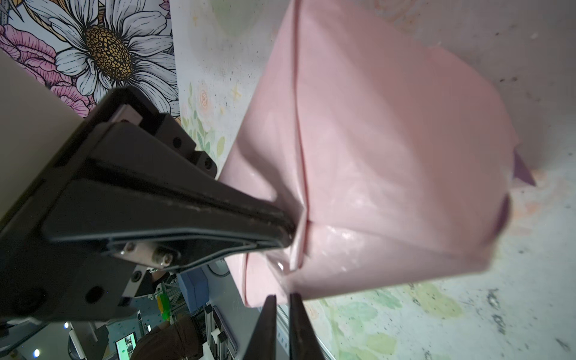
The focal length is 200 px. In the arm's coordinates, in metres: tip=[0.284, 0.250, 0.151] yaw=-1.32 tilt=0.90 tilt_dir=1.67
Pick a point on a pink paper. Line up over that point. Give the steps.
Pink paper: at (376, 140)
Going straight down, the gripper lands at: (401, 215)
Gap right in the image ~ 0.031 m (as if seen from straight overhead; perspective puts the point's pixel left of the landing spot)
Gap up in the image ~ 0.074 m
Image right, in the arm's axes = (cos(yaw), sin(yaw)) = (cos(-1.32), sin(-1.32)) = (0.248, -0.969)
Image up, in the arm's axes = (-sin(yaw), cos(yaw)) = (0.969, 0.248)
Move = gap right * image right + gap up * image up = 0.031 * (0.248, -0.969) + 0.074 * (0.969, 0.248) = (0.079, -0.012) m
Target = tip + move = (0.284, 0.250) + (0.079, -0.012) = (0.363, 0.238) m
Length of the move = sqrt(0.079**2 + (-0.012)**2) = 0.080 m
Lined up to begin with (within 0.02 m)? 0.080 >= 0.02, so no
